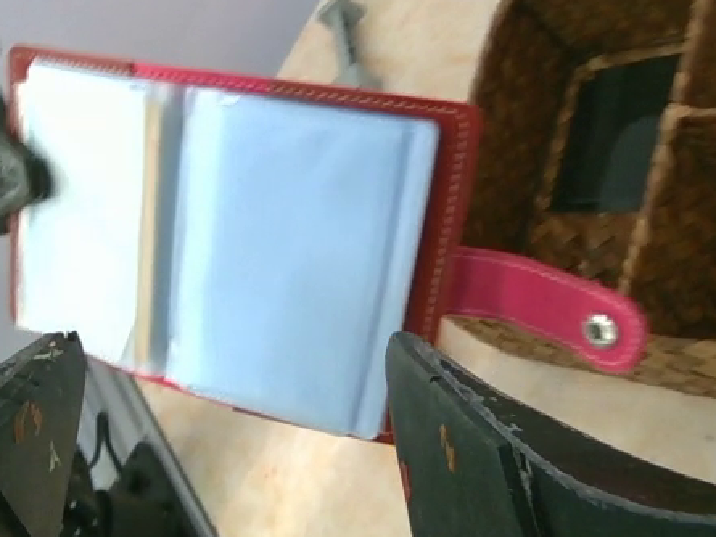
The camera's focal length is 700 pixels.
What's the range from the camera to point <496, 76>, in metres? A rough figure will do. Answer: 0.40m.
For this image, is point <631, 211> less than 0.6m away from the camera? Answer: Yep.
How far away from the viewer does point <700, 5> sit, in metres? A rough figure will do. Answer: 0.31m.
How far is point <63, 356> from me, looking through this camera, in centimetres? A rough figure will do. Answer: 12cm.
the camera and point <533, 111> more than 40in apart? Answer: Nope.
